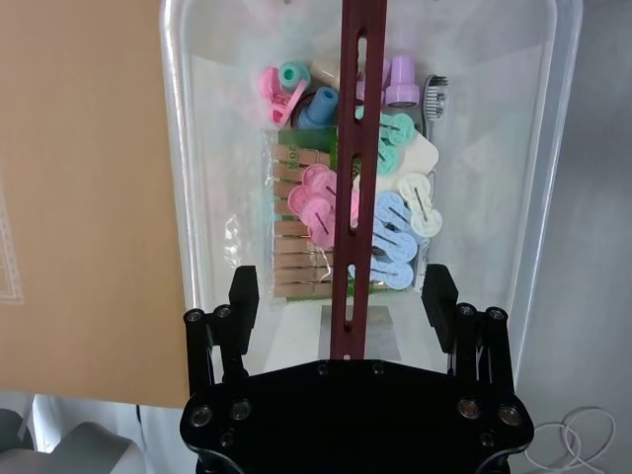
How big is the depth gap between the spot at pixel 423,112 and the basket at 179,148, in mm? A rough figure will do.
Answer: 117mm.
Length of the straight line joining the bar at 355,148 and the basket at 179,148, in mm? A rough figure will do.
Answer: 92mm.
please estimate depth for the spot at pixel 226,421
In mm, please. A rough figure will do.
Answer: 106mm.
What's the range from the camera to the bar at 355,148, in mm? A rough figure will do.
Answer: 170mm.
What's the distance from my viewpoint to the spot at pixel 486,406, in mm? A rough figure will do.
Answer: 109mm.
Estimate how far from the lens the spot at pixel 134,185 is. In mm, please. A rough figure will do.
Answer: 412mm.
